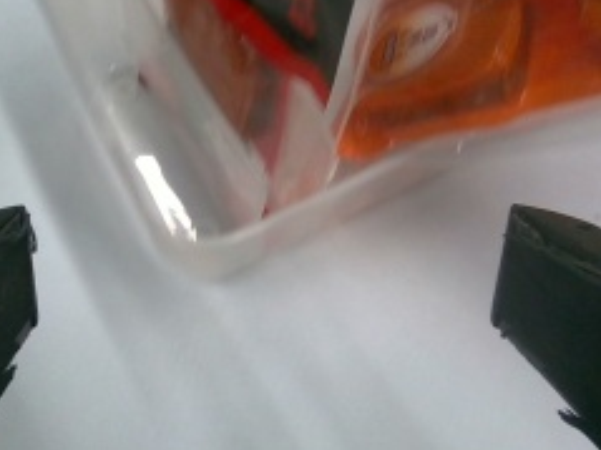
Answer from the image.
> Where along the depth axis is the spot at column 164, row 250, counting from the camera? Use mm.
The camera is 223 mm from the spot at column 164, row 250.
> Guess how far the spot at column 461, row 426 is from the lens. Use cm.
20.9 cm from the camera.
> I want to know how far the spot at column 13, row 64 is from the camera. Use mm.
It's 258 mm away.
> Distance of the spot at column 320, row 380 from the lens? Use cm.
About 20.8 cm.
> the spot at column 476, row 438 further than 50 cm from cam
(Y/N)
N.
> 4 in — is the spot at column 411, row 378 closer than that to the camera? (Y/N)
N.
